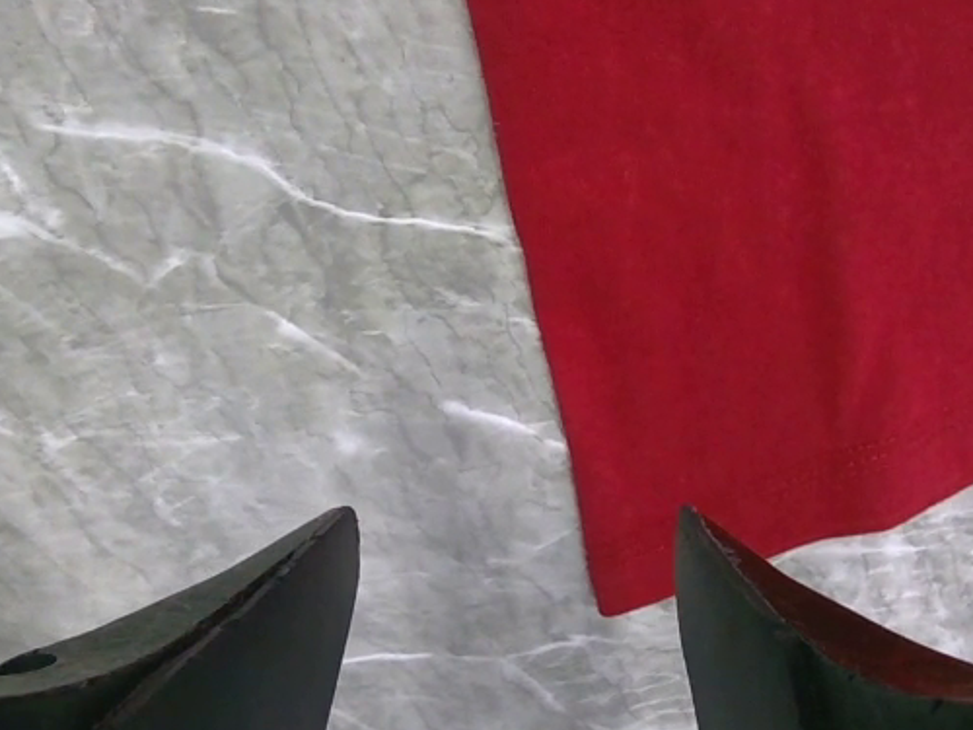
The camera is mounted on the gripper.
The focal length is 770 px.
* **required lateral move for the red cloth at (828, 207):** right
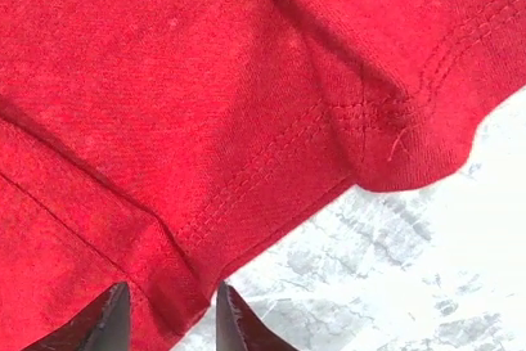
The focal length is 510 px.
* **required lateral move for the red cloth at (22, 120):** left
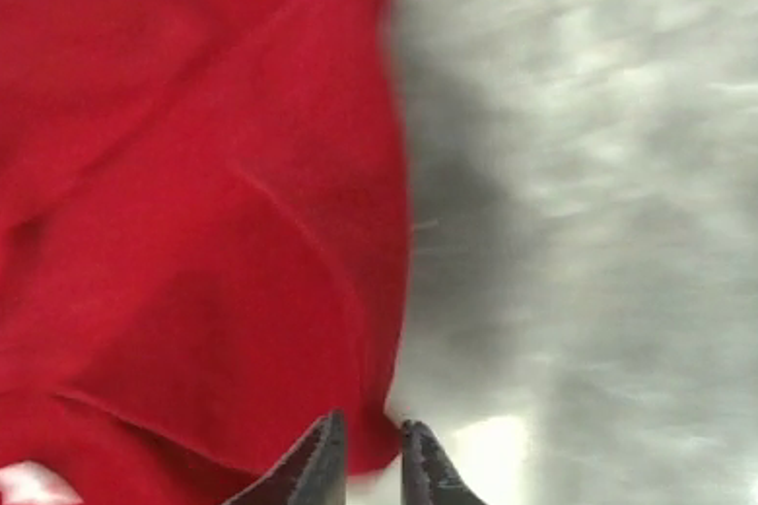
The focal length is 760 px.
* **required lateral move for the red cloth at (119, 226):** left
